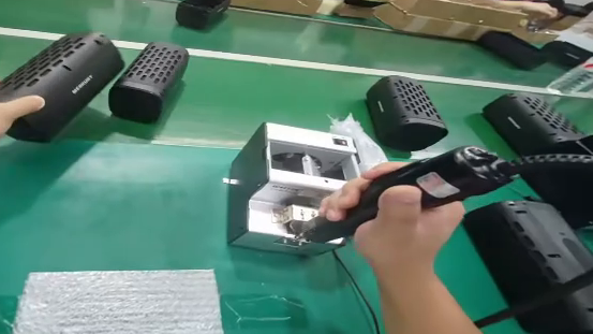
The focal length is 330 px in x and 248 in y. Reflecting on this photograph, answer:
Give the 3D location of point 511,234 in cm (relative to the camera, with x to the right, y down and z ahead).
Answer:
(30.0, 13.4, 64.9)

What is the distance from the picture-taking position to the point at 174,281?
1.291 ft

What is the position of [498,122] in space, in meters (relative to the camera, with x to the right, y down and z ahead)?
(0.469, -0.149, 1.056)

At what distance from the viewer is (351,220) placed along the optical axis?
1.127 ft

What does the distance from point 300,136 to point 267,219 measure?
14.9 centimetres

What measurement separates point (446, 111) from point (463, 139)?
16.5 cm

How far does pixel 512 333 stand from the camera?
603mm

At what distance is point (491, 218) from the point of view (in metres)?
0.668

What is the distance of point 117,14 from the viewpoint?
99.7 centimetres

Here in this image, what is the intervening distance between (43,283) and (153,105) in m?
0.378

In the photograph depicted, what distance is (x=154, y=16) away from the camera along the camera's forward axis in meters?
1.050

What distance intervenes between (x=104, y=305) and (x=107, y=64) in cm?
43.1

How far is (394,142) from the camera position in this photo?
78.4cm

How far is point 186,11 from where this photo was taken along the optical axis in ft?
2.894

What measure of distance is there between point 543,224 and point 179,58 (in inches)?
26.48

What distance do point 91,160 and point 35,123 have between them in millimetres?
117

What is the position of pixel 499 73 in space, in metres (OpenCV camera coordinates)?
(0.772, -0.506, 1.718)

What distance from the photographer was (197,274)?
1.357ft
